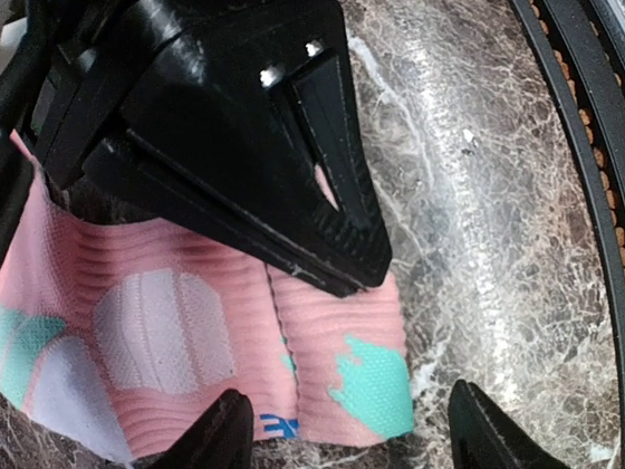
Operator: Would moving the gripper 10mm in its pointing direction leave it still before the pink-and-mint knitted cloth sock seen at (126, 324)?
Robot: yes
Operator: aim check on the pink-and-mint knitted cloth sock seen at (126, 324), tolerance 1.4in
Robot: no
